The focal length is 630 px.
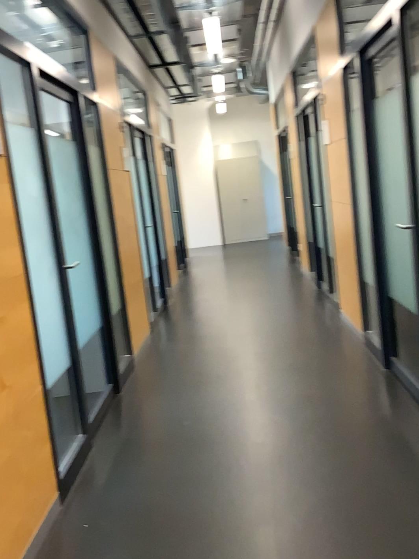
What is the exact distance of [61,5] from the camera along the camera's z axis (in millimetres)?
4096

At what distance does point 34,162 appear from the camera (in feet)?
10.3

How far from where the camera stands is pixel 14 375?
2461 millimetres

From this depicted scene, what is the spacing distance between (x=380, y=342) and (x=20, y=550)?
273cm

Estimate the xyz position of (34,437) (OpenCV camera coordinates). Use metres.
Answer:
(-0.73, 0.66, 2.62)

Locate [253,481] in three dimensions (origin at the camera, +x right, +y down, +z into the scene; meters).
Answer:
(0.20, 0.91, 2.86)

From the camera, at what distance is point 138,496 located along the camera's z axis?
2.84 m

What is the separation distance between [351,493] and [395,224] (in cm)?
172

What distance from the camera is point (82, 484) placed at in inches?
119

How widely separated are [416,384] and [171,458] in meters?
1.37

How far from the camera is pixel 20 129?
2971 mm

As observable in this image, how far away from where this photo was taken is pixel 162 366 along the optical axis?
4.89m

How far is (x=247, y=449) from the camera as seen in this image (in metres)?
3.22

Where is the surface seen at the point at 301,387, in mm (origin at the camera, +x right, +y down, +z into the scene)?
(585, 688, 4073)

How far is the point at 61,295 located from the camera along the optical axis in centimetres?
332
